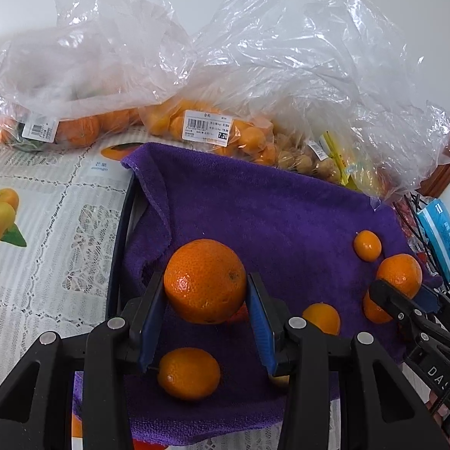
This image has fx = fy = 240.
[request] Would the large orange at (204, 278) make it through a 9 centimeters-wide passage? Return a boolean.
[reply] True
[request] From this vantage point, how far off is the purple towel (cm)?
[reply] 22.5 centimeters
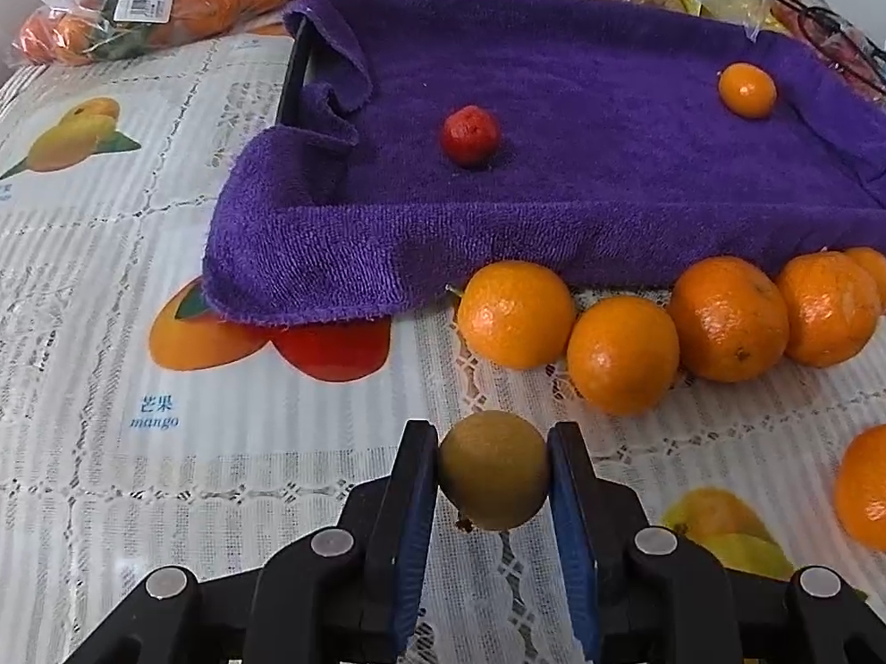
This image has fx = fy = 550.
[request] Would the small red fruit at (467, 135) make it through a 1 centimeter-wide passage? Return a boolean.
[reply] False
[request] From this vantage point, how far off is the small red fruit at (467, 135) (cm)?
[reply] 20.8 centimeters
